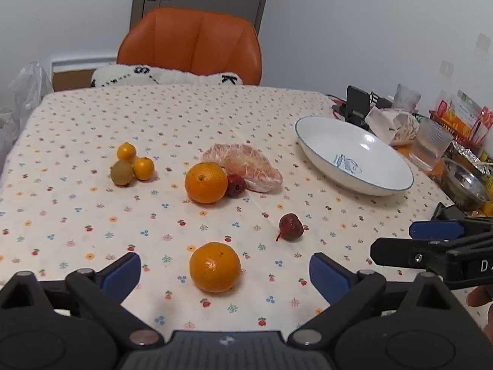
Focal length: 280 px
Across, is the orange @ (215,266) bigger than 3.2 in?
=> no
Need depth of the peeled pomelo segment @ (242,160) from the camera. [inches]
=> 13.1 in.
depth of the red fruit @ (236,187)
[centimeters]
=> Estimated at 30.6 cm.
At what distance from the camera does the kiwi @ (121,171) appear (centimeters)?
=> 28.0 cm.
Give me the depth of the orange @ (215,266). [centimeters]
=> Close to 19.8 cm.
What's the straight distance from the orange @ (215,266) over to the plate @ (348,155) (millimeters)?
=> They're about 349 mm apart.
